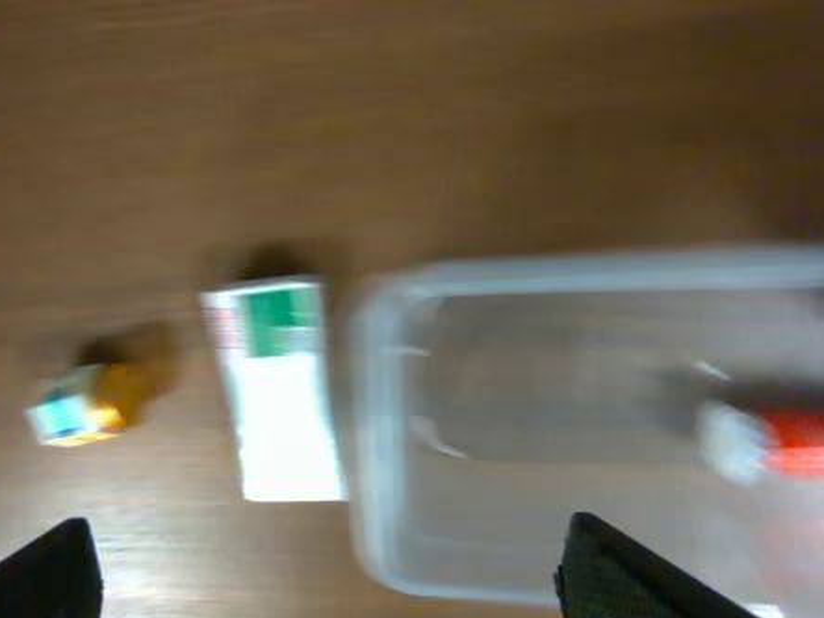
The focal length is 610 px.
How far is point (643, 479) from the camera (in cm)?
31.8
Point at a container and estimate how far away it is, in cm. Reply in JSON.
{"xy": [542, 364], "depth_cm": 31.2}
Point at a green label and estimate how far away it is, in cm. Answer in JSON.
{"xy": [279, 312], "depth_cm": 30.1}
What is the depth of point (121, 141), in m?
0.324
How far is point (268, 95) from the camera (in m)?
0.304
